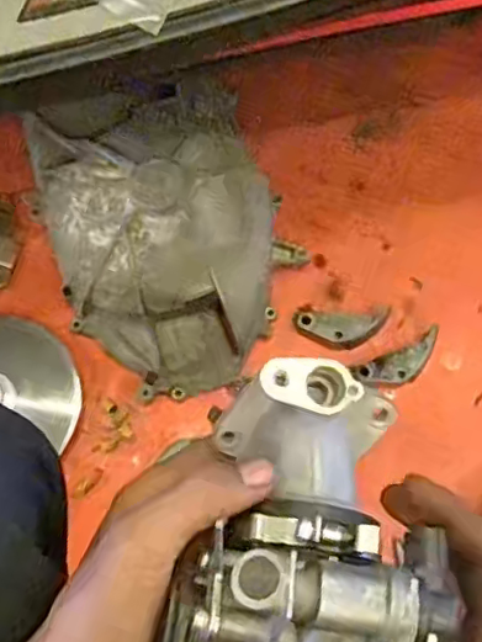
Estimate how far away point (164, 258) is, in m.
0.601
